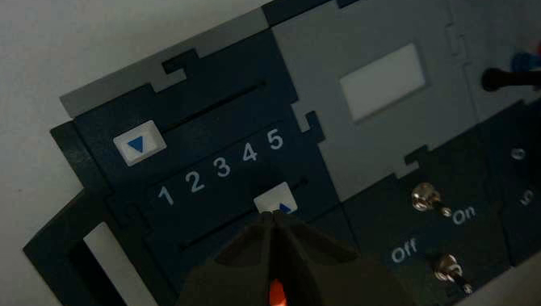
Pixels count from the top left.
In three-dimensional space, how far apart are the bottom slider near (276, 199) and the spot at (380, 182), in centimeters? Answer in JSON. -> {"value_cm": 6.5}
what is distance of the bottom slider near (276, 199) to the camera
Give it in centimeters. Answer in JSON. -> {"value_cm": 17.7}
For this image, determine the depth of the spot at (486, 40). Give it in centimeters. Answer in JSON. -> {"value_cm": 21.0}
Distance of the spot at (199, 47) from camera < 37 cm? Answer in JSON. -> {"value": true}
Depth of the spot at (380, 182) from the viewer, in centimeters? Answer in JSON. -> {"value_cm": 20.2}
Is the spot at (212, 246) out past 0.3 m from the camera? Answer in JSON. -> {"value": false}
